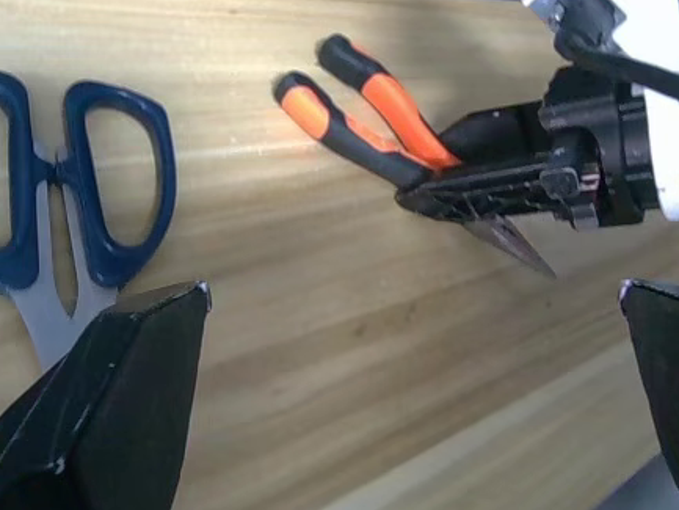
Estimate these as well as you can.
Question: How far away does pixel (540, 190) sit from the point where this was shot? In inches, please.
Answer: 9.6 inches

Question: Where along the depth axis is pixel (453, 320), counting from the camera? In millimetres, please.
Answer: 278 millimetres

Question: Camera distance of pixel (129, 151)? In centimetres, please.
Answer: 23.3 centimetres

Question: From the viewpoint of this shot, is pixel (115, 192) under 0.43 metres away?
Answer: Yep

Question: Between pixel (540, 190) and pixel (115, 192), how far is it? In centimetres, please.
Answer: 16.1 centimetres

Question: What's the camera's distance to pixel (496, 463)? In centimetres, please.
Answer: 25.8 centimetres

